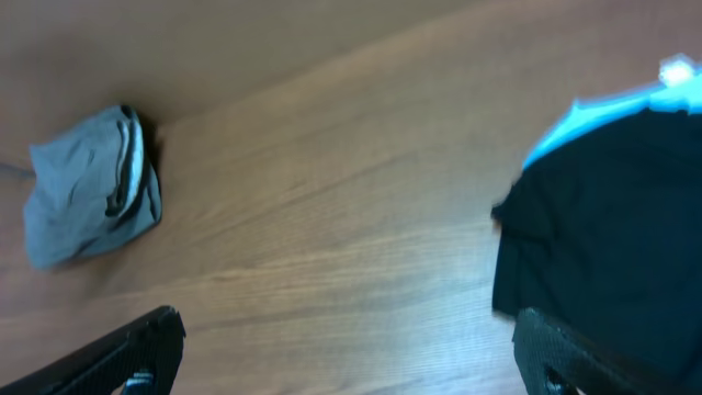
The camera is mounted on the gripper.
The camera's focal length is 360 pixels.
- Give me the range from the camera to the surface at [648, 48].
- 16.9 in.
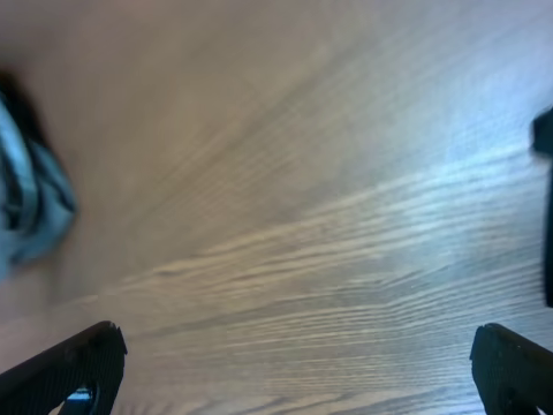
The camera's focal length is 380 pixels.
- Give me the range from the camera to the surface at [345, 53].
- 12.0 in.
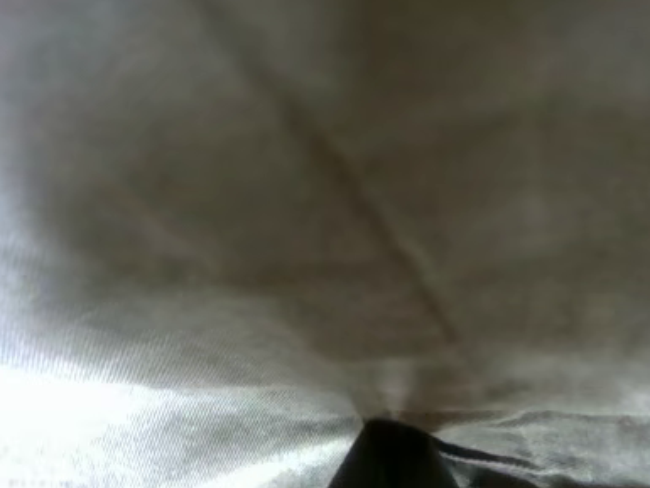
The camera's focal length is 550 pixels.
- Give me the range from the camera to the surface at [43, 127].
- 2.9 in.
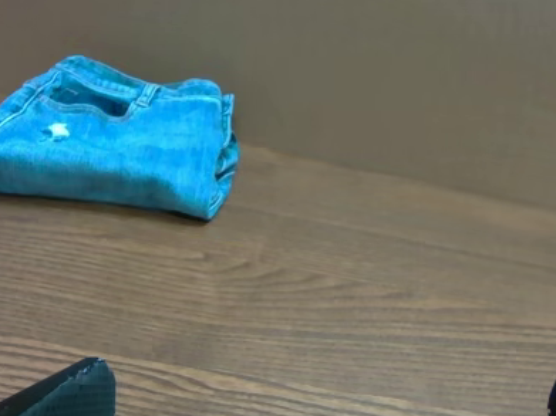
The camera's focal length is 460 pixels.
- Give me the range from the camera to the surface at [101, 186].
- 16.6 in.
